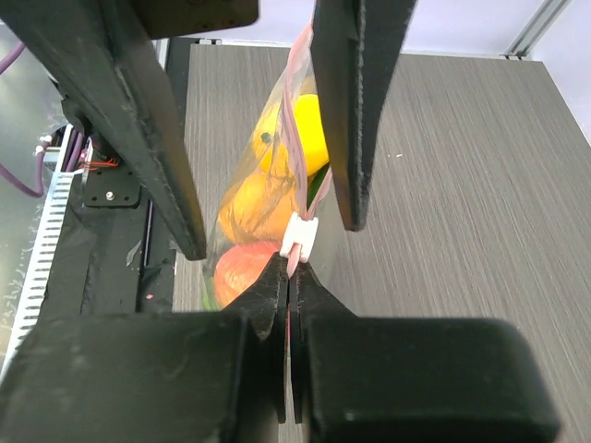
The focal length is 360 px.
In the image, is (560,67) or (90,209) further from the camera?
(560,67)

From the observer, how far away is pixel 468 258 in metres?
0.50

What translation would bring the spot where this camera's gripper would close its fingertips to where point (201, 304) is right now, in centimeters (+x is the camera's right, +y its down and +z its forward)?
(-11.0, 8.1, 27.9)

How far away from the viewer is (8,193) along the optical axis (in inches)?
18.16

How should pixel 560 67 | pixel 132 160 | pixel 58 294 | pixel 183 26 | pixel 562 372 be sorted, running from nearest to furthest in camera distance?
pixel 132 160
pixel 183 26
pixel 58 294
pixel 562 372
pixel 560 67

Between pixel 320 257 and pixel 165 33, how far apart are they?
37.6 cm

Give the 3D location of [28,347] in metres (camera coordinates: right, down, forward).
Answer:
(-0.025, 0.012, 0.034)

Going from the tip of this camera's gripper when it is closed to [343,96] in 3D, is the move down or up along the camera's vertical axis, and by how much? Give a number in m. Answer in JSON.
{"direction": "up", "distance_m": 0.051}

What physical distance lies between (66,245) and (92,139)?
0.459 feet

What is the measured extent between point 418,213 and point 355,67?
46.7 cm

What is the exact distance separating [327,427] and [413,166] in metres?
0.57

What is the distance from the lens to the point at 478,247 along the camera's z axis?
1.677 feet

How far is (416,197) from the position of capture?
53.8cm

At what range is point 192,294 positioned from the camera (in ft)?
1.42

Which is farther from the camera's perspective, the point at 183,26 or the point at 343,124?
the point at 183,26

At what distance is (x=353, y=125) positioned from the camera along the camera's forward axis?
9.7 centimetres

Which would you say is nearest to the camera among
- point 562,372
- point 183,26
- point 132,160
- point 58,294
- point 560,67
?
point 132,160

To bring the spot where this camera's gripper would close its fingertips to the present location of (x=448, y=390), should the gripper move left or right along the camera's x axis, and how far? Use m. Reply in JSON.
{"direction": "right", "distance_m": 0.016}

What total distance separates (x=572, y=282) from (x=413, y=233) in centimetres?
23.6

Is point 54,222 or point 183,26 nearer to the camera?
point 183,26

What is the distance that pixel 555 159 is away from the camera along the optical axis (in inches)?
24.01

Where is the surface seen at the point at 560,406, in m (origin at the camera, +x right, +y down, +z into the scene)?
(0.312, 0.220, 0.425)

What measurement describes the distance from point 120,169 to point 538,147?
2.205ft

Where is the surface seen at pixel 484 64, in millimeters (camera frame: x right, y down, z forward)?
(368, -308, 703)

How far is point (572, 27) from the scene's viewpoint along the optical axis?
664 millimetres

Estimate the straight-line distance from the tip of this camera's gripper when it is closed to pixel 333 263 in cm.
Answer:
33.0

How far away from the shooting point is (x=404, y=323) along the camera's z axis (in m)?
0.04
